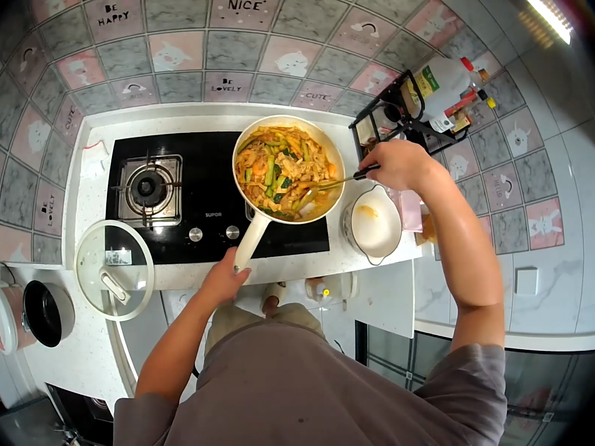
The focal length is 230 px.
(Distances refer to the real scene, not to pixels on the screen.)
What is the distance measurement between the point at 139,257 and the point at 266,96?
2.068 ft

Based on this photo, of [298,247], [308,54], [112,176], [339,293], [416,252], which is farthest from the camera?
[298,247]

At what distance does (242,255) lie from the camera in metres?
0.496

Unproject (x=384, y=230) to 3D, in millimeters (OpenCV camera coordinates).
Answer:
(318, 26, 796)

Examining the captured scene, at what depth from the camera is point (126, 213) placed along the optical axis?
0.536 m

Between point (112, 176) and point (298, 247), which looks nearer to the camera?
point (112, 176)

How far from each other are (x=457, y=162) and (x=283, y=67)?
27.91 inches

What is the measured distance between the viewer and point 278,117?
1.913 feet

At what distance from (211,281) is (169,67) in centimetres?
55.8

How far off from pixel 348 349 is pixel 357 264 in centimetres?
114.0

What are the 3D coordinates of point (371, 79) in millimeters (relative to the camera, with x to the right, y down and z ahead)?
(242, -455, 596)

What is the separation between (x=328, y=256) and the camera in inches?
29.20

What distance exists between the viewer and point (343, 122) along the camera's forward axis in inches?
33.00

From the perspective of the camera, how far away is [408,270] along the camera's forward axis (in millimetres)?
955

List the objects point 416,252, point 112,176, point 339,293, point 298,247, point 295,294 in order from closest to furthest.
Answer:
point 112,176, point 416,252, point 339,293, point 295,294, point 298,247

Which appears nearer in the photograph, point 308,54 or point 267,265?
point 308,54

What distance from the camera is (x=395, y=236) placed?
77.2cm

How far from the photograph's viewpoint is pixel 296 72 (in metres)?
0.560

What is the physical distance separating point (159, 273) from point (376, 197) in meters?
0.765

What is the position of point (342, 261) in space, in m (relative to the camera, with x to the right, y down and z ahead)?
(0.154, 0.129, 0.759)

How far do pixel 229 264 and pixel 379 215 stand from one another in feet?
1.881

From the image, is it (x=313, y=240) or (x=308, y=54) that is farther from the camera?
(x=313, y=240)

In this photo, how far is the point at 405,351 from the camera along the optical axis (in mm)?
1537
